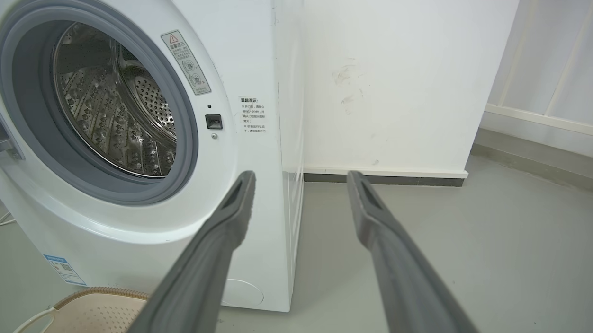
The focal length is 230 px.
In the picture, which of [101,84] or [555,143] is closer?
[101,84]

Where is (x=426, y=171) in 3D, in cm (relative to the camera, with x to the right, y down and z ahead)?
(56.3, 2.1, 99.8)

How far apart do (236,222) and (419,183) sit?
1.102 m

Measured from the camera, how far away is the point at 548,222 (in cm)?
79.4

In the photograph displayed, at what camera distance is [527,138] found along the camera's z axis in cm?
127.0

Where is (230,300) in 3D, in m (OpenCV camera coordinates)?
(-0.154, 0.315, 0.547)

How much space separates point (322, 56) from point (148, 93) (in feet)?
1.955

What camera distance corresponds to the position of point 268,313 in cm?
57.4

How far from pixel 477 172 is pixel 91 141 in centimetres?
147.8

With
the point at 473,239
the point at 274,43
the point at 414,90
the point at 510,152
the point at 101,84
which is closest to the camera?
the point at 274,43

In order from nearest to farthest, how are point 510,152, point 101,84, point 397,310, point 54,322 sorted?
1. point 397,310
2. point 54,322
3. point 101,84
4. point 510,152

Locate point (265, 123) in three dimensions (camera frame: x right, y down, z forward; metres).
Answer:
(-0.043, -0.060, 0.320)

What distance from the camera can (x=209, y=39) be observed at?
10.77 inches

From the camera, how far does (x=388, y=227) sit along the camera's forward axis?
79mm

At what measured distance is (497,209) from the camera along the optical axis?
870mm

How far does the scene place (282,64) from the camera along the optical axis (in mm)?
324

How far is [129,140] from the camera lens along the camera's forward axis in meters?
0.653

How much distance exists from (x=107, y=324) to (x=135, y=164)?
0.374 meters

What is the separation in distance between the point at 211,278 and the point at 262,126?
0.270 m

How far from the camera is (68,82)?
48.8 centimetres

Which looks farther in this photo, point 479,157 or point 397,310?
point 479,157

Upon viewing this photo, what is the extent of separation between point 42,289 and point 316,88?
106.6 centimetres

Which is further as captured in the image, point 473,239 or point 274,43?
point 473,239
